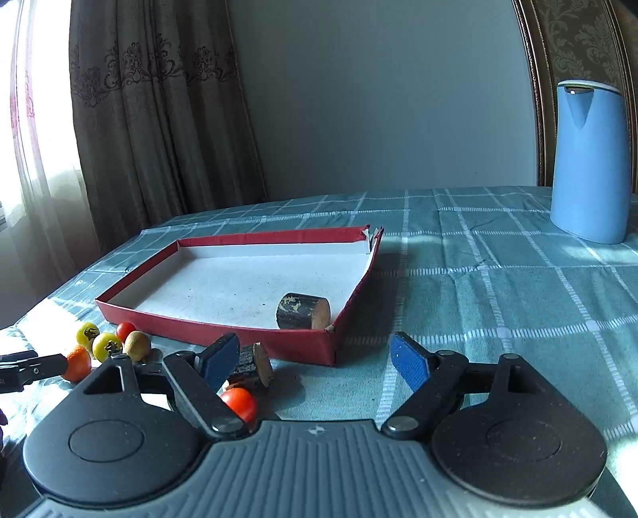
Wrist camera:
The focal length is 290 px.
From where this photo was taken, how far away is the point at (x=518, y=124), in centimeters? 76 centimeters
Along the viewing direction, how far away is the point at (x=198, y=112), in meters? 1.12 meters
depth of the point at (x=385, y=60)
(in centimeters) 91 centimeters
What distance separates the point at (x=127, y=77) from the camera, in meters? 0.73 meters
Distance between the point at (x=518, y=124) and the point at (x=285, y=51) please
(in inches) 39 inches
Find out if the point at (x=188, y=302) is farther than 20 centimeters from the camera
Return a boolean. true
